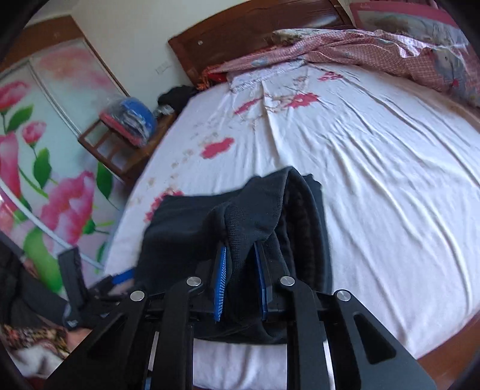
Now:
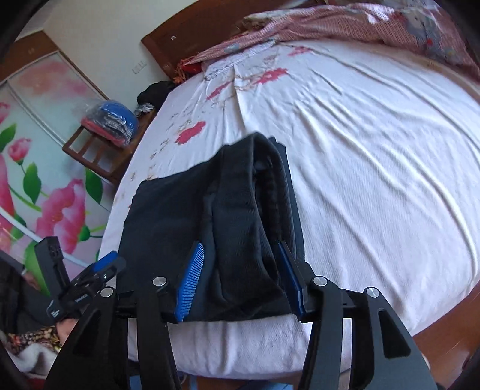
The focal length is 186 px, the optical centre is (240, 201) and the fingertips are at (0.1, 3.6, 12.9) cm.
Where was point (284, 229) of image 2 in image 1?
[317, 265]
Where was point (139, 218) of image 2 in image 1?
[161, 233]
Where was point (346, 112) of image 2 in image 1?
[377, 155]
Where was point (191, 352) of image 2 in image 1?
[208, 368]
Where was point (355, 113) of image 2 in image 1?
[385, 157]
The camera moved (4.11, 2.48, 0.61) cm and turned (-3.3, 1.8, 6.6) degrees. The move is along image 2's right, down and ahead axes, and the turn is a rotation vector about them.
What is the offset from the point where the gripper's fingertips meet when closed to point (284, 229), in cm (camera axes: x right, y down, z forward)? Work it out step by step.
Same point in image 1: (317, 265)
Lens distortion: too large to triangulate
Depth ≈ 15.6 cm
Right of the camera = (x − centre x) × depth ÷ focal length = (284 − 240) × 15.6 ÷ 186 = 3.7 cm
Down from the camera = (y − centre y) × depth ÷ focal length = (229 − 201) × 15.6 ÷ 186 = 2.3 cm
From the fingertips = (right, down, depth) − fingertips = (3.7, 2.3, 15.6) − (0.1, 3.6, 12.9) = (3.6, -1.3, 2.7) cm
Between the fingers? no
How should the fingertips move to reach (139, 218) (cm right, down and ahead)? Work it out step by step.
Same point in image 1: (161, 233)
Lens distortion: too large to triangulate
Depth ≈ 28.3 cm
Right of the camera ≈ -17.3 cm
Down from the camera ≈ 3.0 cm
From the fingertips = (right, down, depth) − fingertips = (-17.3, 3.0, 28.3) − (0.1, 3.6, 12.9) = (-17.4, -0.6, 15.4) cm
Between the fingers? no
